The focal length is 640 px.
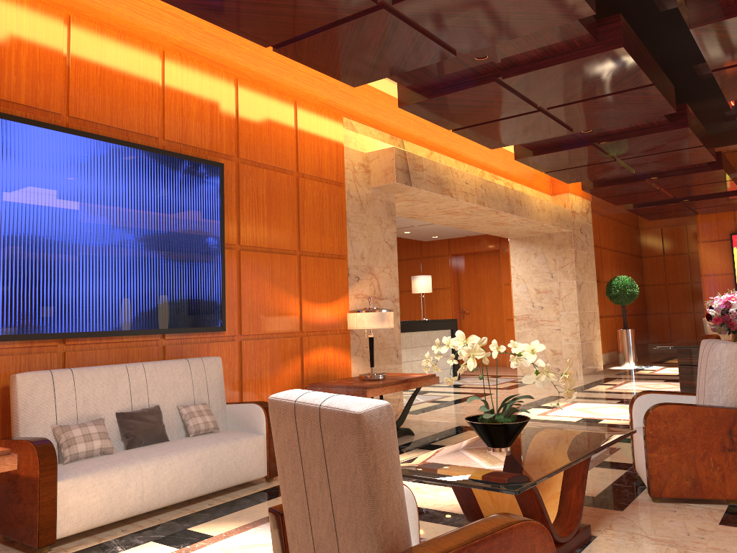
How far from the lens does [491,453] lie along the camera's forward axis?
3.19 meters

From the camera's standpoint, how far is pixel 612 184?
423 inches

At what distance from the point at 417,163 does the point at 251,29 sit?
11.6ft

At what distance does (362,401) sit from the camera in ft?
5.63

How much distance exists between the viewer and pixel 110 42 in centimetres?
483

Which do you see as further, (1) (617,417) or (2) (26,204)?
(1) (617,417)

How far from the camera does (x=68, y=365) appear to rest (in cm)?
433

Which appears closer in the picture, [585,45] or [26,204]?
[26,204]

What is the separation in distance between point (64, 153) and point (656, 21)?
5.82 metres

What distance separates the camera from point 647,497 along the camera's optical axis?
4.02 m

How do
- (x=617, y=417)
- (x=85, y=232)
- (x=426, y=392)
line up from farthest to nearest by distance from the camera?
1. (x=426, y=392)
2. (x=617, y=417)
3. (x=85, y=232)

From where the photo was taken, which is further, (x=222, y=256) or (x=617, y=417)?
(x=617, y=417)

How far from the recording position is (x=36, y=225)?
419 cm

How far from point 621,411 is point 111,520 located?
19.4 feet

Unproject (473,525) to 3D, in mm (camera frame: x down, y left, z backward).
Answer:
(768, -293, -1783)

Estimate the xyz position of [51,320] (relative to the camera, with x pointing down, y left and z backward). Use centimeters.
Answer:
(46, 210, -422)

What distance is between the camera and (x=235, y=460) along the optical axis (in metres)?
4.46

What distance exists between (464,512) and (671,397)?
6.73ft

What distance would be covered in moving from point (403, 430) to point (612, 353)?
401 inches

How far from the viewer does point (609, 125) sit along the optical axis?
726 cm

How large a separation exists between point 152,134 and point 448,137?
5.09 metres

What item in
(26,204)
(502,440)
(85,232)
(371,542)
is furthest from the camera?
(85,232)

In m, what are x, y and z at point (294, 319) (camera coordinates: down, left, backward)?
(0.66, 0.72, -6.19)
